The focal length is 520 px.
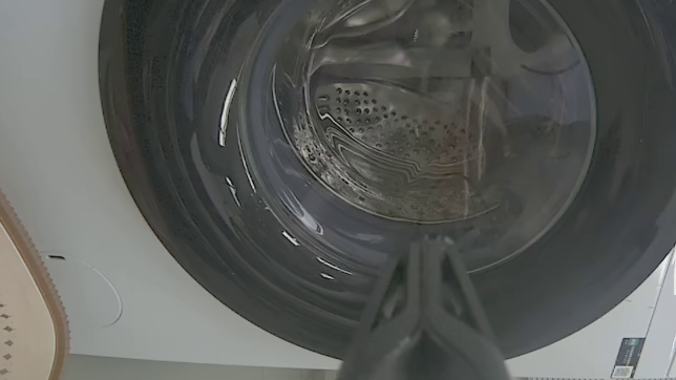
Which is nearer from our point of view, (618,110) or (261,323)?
(618,110)

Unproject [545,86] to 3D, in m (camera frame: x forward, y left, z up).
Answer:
(0.429, -0.177, 0.090)

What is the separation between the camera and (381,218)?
563 mm

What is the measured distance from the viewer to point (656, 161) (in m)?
0.387

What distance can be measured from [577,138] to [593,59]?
0.074 m

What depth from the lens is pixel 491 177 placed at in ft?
1.610

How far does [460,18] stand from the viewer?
435 mm

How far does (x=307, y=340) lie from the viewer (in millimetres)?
547

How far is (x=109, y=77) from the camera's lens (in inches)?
17.68

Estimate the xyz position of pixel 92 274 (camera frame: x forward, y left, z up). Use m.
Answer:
(0.622, 0.267, -0.095)

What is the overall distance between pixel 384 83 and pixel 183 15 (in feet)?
0.571

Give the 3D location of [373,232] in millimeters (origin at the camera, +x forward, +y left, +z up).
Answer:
(569, -38, -46)

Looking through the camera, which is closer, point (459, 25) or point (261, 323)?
point (459, 25)

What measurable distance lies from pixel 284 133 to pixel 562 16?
0.911ft

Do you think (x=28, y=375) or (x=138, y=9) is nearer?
(x=138, y=9)

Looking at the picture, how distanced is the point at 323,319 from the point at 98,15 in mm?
333

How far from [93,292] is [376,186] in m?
0.348

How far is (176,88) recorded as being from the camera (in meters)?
0.454

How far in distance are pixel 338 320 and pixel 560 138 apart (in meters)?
0.282

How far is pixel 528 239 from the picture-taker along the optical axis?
476mm

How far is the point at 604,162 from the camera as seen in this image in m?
0.414
